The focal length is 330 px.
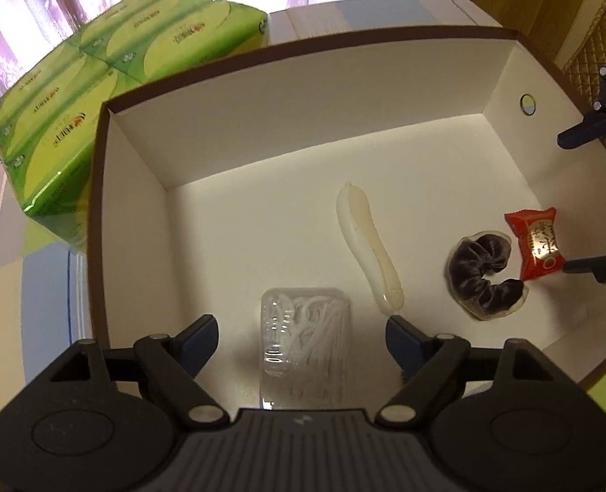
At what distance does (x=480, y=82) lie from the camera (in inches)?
9.84

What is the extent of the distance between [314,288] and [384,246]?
68 millimetres

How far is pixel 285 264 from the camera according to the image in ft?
0.816

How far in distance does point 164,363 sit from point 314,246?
18.1 cm

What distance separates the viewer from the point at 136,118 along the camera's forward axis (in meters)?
0.193

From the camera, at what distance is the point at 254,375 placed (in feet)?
0.719

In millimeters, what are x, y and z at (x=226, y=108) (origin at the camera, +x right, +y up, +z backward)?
(-54, 97, -214)

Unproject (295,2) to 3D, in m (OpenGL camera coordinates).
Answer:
(-0.029, 1.019, -1.097)

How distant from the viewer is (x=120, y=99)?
17.6cm

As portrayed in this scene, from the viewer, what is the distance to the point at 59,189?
182 mm

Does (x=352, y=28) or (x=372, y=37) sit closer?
(x=372, y=37)

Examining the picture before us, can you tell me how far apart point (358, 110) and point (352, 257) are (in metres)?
0.122

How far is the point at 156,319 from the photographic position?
0.185 m

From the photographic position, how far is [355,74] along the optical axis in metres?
0.216

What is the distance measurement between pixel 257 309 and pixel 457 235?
0.170 metres

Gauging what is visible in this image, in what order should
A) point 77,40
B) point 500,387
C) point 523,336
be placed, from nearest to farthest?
point 500,387 → point 523,336 → point 77,40

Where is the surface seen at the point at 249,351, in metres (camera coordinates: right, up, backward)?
(-0.038, -0.076, -0.226)

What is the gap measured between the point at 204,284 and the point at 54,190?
0.448ft

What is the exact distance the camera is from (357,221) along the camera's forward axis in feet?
0.807

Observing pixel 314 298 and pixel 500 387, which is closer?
pixel 500 387

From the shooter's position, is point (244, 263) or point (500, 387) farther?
point (244, 263)

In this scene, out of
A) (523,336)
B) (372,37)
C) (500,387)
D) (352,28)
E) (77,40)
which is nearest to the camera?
(500,387)
